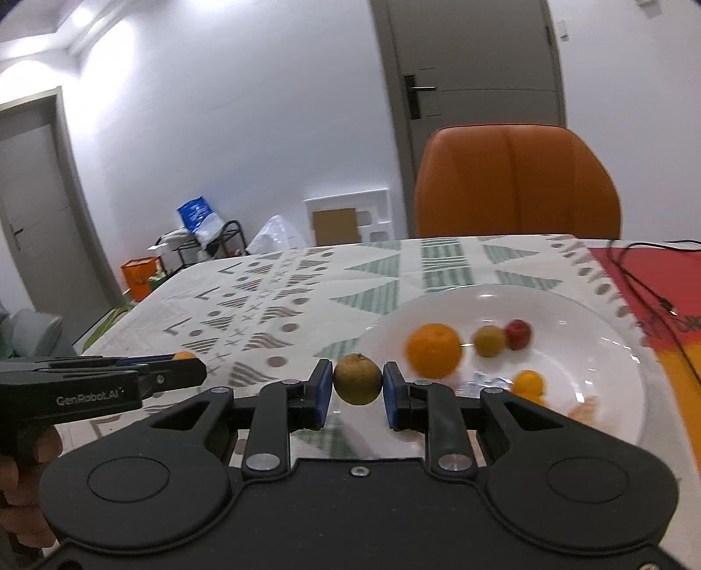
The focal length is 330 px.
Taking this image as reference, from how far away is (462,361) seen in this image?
24.8 centimetres

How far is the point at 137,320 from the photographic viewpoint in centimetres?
42.7

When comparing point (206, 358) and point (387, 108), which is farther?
point (387, 108)

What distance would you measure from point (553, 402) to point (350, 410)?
142 mm

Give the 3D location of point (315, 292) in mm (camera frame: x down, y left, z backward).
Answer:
(3, 53, -389)

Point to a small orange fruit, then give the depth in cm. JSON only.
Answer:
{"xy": [527, 382], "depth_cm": 18.9}

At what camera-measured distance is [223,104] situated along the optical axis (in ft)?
5.104

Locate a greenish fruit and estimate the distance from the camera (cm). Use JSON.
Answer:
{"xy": [489, 340], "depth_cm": 23.8}

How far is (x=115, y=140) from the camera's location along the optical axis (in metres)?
1.769

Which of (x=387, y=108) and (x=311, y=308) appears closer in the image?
(x=311, y=308)

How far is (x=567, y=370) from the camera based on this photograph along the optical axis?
8.14 inches

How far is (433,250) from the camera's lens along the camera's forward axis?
44.8 cm

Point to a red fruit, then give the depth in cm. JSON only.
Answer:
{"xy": [518, 333], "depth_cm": 23.7}

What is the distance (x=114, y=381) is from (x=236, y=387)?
0.520 feet

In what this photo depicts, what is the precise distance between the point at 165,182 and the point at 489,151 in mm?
2091

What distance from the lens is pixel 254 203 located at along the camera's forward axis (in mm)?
1841

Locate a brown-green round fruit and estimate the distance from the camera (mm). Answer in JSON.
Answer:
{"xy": [357, 384], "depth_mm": 126}

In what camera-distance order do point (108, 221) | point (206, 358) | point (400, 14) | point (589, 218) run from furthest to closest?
1. point (108, 221)
2. point (400, 14)
3. point (589, 218)
4. point (206, 358)

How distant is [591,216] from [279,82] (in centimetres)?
159.4

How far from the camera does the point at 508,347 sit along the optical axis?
0.245 meters

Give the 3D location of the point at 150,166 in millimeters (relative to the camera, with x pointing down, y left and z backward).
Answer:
(-860, 1465, -1834)
